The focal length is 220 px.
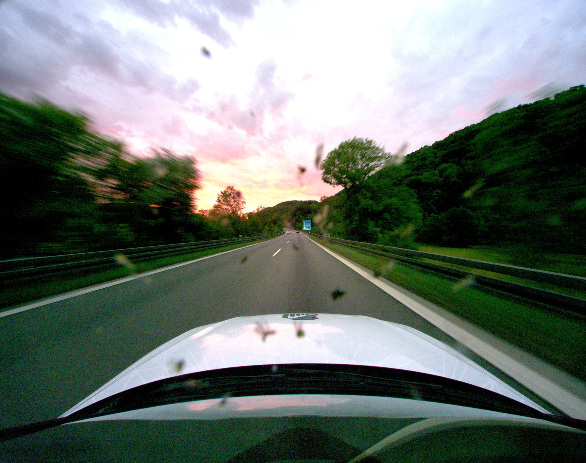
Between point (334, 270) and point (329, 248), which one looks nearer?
point (334, 270)

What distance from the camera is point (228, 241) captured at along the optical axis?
24207 mm

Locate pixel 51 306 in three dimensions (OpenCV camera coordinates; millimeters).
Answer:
(-5190, 1598, 4637)

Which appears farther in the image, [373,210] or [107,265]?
[373,210]

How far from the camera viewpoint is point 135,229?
14.4m

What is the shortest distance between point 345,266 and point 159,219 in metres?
14.8

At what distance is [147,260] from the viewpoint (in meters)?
9.66

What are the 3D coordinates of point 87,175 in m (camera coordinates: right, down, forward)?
(-11.91, -3.09, 12.46)

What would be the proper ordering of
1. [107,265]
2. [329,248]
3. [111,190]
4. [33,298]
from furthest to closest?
[329,248] → [111,190] → [107,265] → [33,298]

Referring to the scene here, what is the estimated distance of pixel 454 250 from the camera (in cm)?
7369

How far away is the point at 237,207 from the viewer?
47.2 m

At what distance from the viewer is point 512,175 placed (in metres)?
10.2

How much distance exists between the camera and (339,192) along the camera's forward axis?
44.7 meters

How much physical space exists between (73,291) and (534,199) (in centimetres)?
1727

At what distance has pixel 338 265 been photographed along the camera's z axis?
9767 millimetres

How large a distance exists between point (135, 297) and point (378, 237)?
23.9 metres

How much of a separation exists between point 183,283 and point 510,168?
47.1 feet

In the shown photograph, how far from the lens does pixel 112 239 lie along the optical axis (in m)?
11.5

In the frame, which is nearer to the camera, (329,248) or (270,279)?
(270,279)

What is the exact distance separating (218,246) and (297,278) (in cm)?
1312

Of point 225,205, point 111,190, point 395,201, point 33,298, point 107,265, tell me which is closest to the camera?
point 33,298

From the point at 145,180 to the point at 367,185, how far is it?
26436 mm

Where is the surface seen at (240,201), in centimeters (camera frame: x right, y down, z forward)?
(-1256, -626, 4874)
